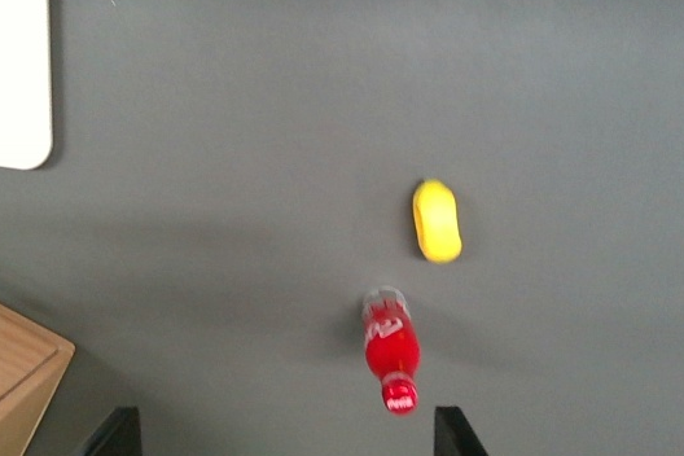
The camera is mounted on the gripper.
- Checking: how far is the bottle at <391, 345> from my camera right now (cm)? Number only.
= 45.3
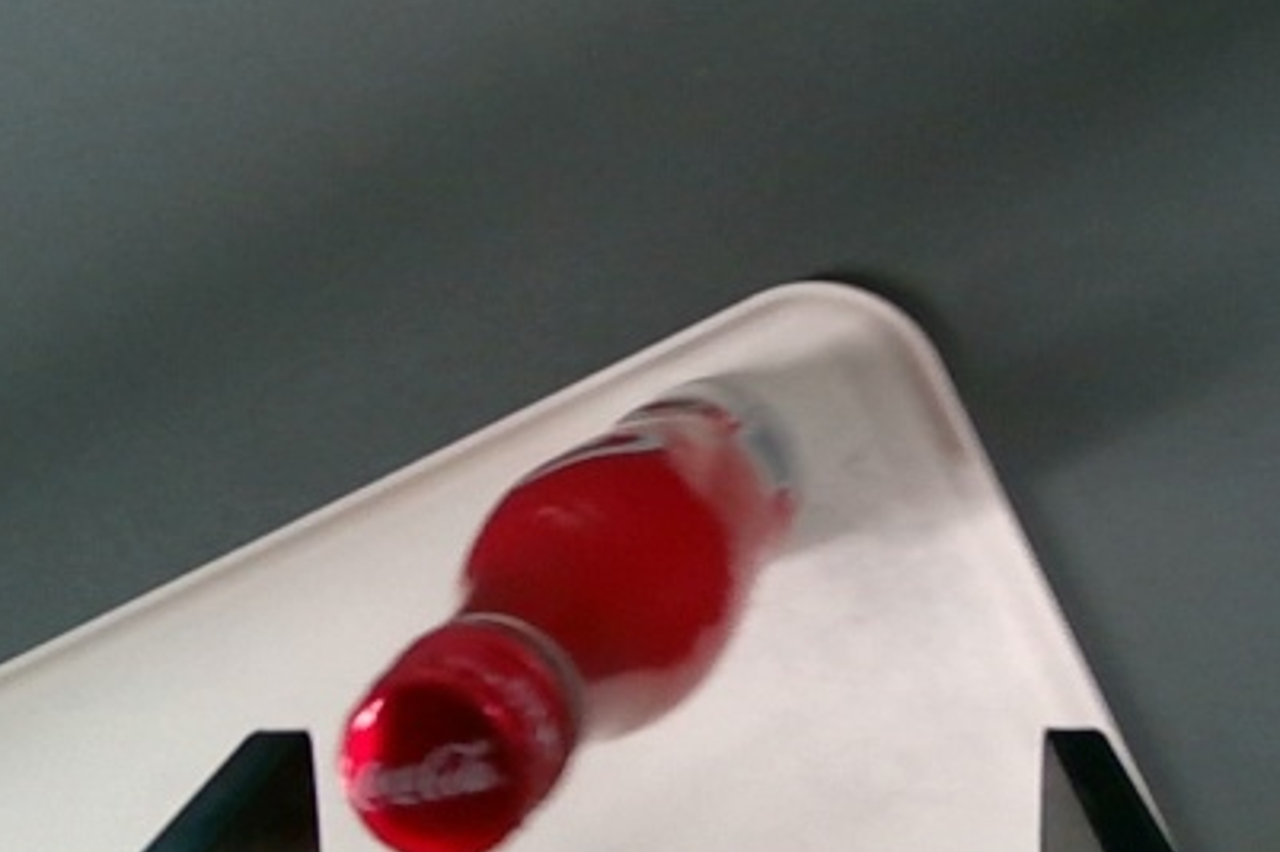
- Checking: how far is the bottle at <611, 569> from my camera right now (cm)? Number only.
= 20.0
